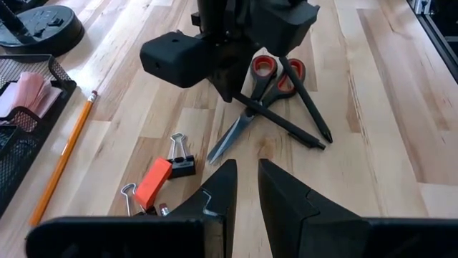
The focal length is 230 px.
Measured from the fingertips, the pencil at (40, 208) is 25.0 centimetres away.
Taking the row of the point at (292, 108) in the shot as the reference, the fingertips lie below it.
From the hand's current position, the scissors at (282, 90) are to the right.
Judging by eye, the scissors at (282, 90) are 30.6 centimetres from the camera.
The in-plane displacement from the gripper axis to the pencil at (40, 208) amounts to 20.7 centimetres to the left and 10.0 centimetres down.
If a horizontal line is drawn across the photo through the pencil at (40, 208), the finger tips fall above it.
